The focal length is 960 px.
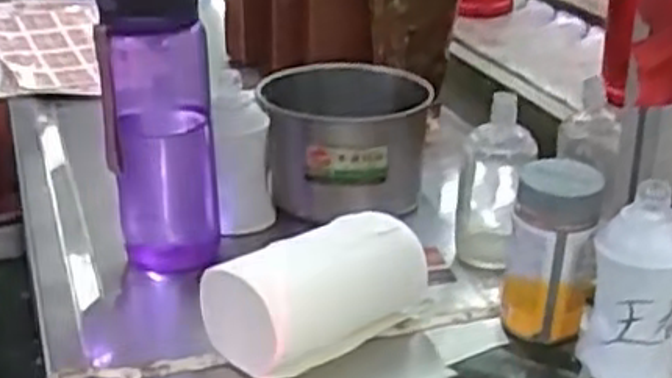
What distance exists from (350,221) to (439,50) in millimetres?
382

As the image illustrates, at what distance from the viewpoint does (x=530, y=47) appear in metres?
1.135

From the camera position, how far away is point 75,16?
1.156 m

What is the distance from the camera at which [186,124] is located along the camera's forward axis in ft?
2.185

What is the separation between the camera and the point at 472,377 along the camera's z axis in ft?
1.871

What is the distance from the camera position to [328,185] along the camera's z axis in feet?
2.452

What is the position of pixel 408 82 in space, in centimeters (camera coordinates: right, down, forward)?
(6.0, -8.8, 80.7)

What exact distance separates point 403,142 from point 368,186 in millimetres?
46

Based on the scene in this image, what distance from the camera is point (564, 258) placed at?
1.877 ft

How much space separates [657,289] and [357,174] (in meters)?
0.272

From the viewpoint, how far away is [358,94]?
81.3cm

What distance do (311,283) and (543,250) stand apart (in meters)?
0.142

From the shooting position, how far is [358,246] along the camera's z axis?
1.961 ft

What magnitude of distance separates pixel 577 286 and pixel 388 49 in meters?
0.473

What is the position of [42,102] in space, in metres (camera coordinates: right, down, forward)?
(-0.308, -0.090, 1.030)

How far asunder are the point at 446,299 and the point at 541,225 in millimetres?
109

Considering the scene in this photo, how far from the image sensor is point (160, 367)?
572mm

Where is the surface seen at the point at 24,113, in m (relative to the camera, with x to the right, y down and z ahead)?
(-0.328, -0.079, 1.029)
